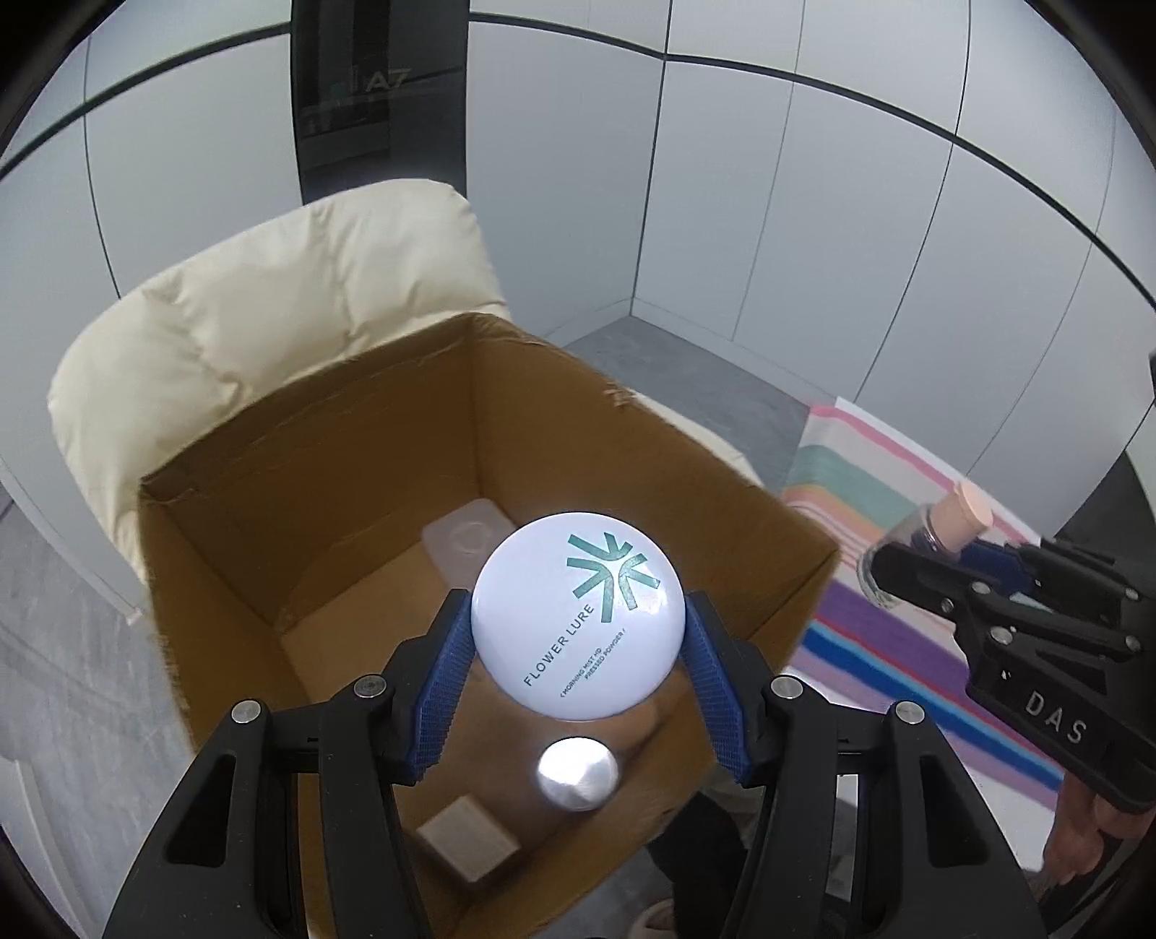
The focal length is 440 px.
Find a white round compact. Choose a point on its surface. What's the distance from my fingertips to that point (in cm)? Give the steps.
Where the fingertips would meet: pixel (574, 602), depth ≈ 13.1 cm
White round compact: pixel (579, 615), depth ≈ 10.7 cm
Forward = object depth − fingertip depth = 10.7 − 13.1 = -2.4 cm
Right of the fingertips ≈ 0.1 cm
Down from the fingertips ≈ -0.3 cm
Total distance = √(forward² + right² + down²) = √((-2.4)² + 0.1² + (-0.3)²) = 2.4 cm
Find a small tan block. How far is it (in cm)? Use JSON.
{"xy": [470, 838], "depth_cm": 21.0}
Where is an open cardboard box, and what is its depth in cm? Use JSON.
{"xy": [217, 521], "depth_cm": 23.3}
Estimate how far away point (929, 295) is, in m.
0.839
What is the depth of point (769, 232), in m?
1.086
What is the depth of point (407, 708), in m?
0.069
